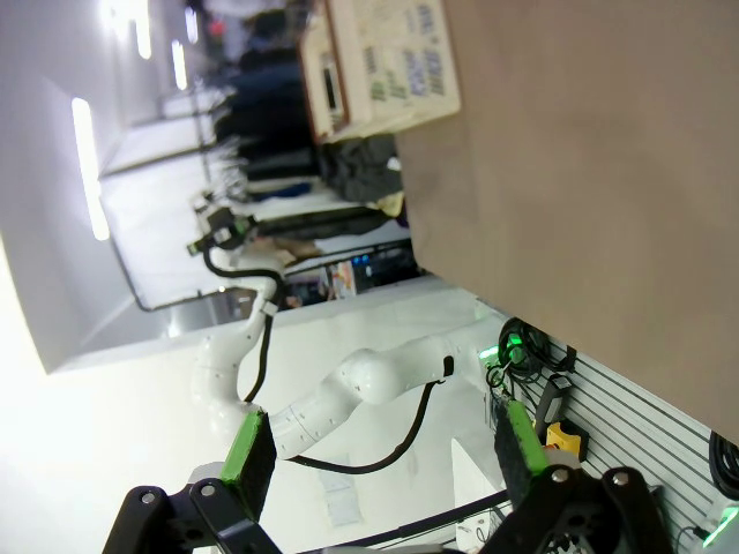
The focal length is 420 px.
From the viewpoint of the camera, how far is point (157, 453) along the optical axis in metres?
1.586

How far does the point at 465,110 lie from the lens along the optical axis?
653mm

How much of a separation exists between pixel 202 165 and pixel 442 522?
6.028ft

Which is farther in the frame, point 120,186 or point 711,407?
point 120,186

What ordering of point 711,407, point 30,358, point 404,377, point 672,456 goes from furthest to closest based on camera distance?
point 30,358 > point 404,377 > point 672,456 > point 711,407

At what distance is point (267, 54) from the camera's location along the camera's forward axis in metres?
1.764

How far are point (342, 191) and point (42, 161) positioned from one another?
1547 mm

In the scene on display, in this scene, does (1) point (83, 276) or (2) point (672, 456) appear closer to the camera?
(2) point (672, 456)

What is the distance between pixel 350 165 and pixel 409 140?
0.791 meters

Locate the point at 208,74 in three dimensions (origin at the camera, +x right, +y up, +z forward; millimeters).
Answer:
(-748, 964, 1711)

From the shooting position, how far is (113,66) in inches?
62.50

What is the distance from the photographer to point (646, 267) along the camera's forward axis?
366 mm

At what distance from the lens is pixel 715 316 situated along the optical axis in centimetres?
28.5

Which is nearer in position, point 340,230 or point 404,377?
point 404,377

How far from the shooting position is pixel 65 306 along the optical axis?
1.778 m

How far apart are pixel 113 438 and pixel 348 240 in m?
1.442

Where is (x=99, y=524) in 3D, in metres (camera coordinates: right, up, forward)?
(-1.381, -1.258, 1.582)

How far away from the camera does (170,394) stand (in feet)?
5.100

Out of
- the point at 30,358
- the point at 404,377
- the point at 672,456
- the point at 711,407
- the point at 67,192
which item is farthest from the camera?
the point at 67,192

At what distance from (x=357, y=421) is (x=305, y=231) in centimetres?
85.8

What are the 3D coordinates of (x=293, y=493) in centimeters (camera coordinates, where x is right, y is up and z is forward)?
(-35.1, -100.5, 178.9)

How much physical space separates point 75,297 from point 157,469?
99.8 centimetres

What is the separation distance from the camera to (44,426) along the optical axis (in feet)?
4.716
